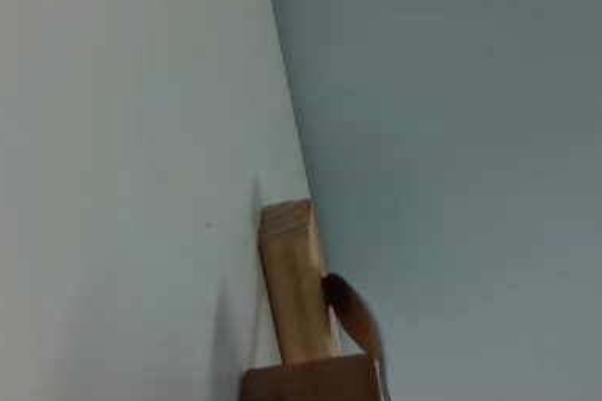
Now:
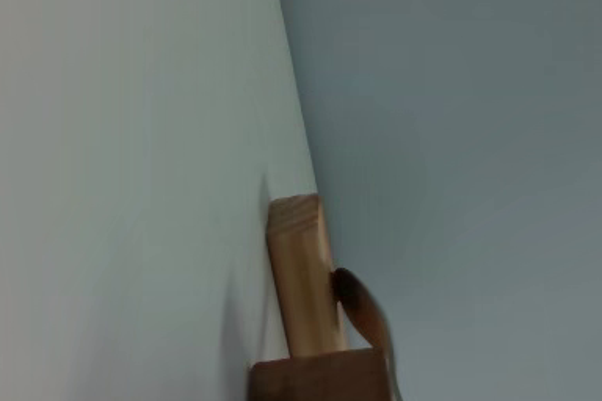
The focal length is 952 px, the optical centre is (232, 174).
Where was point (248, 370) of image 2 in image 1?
[240, 376]
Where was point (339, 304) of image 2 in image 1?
[331, 309]
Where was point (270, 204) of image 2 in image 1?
[262, 210]
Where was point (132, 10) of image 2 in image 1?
[122, 21]
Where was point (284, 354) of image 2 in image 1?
[276, 361]
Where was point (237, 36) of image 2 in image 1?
[229, 43]
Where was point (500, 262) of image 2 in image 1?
[494, 264]
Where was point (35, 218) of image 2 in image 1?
[23, 233]
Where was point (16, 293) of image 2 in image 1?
[4, 308]
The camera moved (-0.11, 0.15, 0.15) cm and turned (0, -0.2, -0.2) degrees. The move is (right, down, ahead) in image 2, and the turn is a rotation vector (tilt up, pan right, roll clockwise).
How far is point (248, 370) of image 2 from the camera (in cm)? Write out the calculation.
Match in image 1: (240, 376)
Lens distortion: small
Corrected for the turn = (240, 376) rotated by (0, 0.2, 0.2) degrees = (243, 376)
Shift in y = 376 - 370 = 6 px, too small to triangulate
Estimated depth ≈ 20.3 cm
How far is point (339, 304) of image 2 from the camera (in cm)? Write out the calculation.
Match in image 1: (331, 309)
Lens distortion: small
Corrected for the turn = (331, 309) rotated by (0, 0.2, 0.2) degrees = (334, 309)
Shift in x = 334 - 339 = -5 px, too small to triangulate
Estimated depth ≈ 27.9 cm
